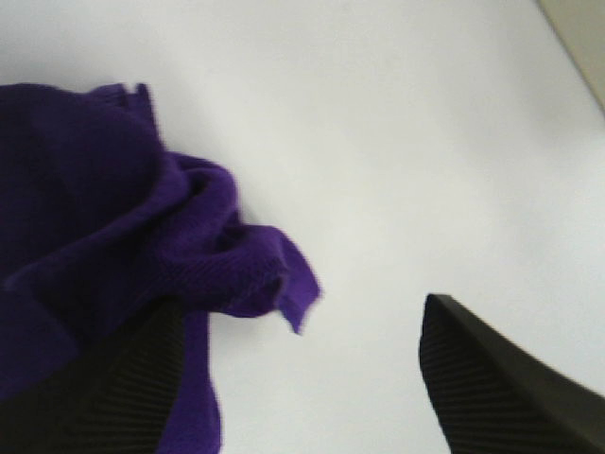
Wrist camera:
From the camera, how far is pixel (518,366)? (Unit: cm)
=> 8.4 cm
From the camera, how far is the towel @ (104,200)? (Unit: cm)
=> 14.6 cm
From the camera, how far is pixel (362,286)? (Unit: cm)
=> 23.8 cm
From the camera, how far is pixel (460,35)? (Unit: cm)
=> 28.1 cm
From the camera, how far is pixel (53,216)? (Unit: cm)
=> 14.8 cm
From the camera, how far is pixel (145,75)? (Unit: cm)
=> 19.0 cm
